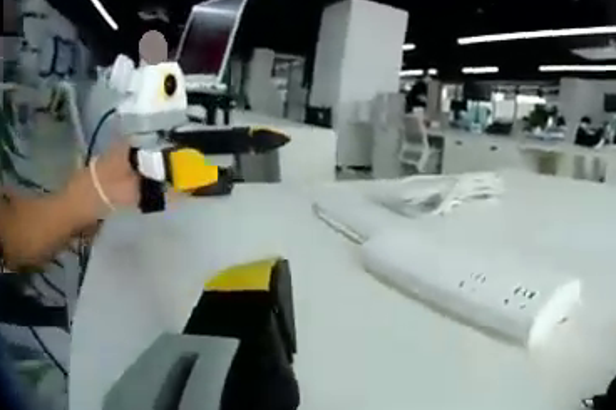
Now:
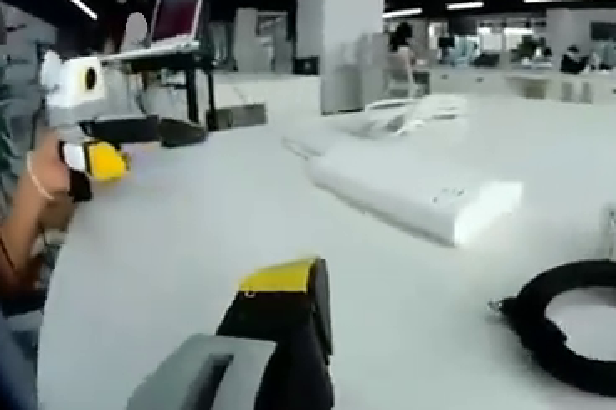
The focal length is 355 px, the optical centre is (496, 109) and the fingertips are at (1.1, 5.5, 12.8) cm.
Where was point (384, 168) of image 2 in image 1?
[440, 258]
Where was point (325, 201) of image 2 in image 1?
[378, 290]
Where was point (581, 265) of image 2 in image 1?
out of view
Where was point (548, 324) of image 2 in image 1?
out of view
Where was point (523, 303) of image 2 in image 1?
[613, 399]
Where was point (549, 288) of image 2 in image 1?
out of view
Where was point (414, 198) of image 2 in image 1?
[483, 297]
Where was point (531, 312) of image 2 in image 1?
out of view
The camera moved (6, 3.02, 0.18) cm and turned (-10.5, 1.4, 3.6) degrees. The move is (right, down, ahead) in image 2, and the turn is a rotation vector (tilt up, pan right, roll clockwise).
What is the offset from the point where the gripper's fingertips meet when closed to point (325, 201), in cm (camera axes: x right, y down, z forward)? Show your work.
Match in image 1: (378, 290)
Lens distortion: too large to triangulate
Depth by eye ≈ 31.1 cm
Right of the camera ≈ -16.7 cm
Down from the camera ≈ 9.0 cm
From the fingertips = (right, down, depth) - fingertips = (-16.7, 9.0, 31.1) - (1.1, 5.5, 12.8) = (-17.8, 3.5, 18.3) cm
Between the fingers? no
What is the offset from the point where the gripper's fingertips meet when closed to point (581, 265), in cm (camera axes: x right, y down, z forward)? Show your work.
Match in image 1: out of view, so can't triangulate
Depth by eye ≈ 18.4 cm
Right of the camera ≈ 4.9 cm
Down from the camera ≈ 8.9 cm
From the fingertips = (right, down, depth) - fingertips = (4.9, 8.9, 18.4) - (1.1, 5.5, 12.8) = (3.8, 3.4, 5.6) cm
Between the fingers? no
